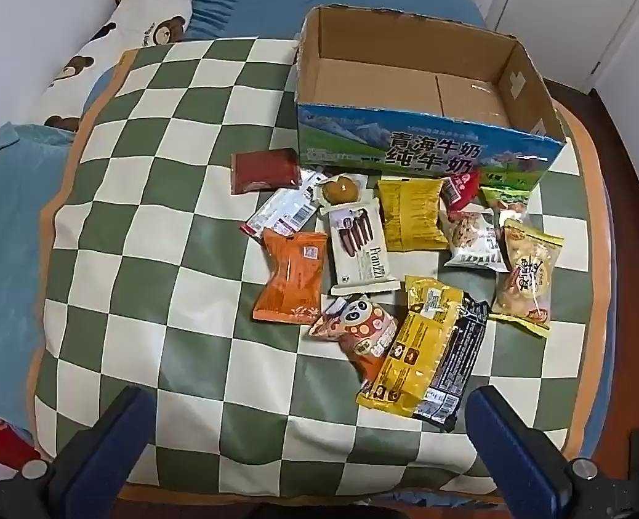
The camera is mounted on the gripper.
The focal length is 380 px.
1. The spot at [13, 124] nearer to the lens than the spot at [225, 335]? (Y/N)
N
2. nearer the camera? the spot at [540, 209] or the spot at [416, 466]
the spot at [416, 466]
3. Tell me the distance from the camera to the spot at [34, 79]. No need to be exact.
77 cm
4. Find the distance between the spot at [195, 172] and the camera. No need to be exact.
41 cm
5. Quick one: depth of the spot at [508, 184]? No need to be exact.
38 cm
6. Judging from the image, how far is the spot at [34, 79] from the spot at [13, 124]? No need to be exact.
16 cm
